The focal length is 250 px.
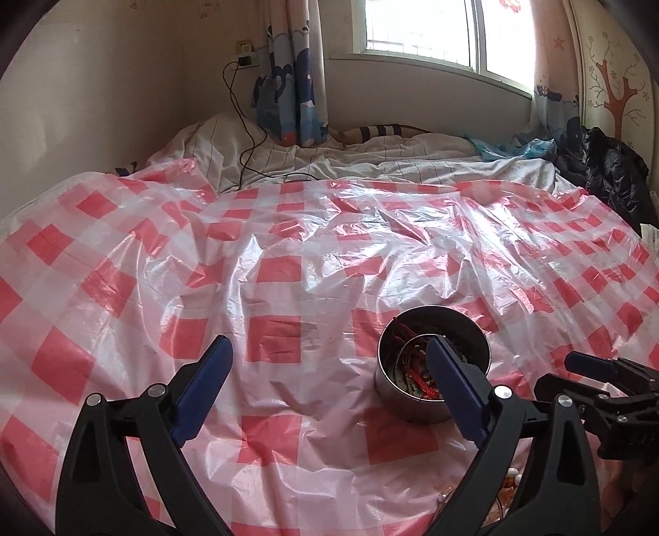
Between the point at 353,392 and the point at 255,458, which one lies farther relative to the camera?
the point at 353,392

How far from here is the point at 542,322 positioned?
0.214m

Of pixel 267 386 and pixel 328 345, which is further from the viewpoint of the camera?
pixel 328 345

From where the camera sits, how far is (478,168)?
0.651 m

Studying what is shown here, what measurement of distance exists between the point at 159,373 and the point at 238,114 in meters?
0.825

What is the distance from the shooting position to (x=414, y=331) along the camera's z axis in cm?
21.6

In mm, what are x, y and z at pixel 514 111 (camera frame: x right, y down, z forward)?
(979, -818, 861)

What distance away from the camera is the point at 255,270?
1.058 feet

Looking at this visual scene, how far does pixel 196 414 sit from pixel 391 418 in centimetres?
16.5

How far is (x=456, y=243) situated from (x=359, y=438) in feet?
1.071

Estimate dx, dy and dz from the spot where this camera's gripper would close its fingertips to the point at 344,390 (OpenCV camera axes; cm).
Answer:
(1.5, 7.1, 7.2)

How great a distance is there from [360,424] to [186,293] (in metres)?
0.253

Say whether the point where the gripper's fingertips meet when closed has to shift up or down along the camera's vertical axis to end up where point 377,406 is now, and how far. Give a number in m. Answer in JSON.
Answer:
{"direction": "down", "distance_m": 0.082}

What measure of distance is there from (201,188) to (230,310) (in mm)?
430

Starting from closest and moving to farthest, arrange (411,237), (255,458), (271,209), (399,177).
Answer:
(255,458) < (411,237) < (271,209) < (399,177)

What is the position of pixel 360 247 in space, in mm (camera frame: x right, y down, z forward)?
(49, -32, 381)

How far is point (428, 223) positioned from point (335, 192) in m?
0.219

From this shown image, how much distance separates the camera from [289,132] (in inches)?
30.40

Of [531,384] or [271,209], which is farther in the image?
[271,209]

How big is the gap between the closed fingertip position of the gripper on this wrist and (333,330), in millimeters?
126

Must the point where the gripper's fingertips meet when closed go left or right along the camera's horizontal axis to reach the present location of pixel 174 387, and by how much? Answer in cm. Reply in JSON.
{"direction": "left", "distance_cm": 5.4}

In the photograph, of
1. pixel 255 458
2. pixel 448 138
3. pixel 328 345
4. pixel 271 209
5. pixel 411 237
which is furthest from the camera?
pixel 448 138

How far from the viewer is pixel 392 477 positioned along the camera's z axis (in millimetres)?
135

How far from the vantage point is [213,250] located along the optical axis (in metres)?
0.361

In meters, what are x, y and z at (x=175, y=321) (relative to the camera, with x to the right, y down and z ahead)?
(-0.175, 0.060, 0.250)

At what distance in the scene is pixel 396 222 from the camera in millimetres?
452

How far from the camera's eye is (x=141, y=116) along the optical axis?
554mm
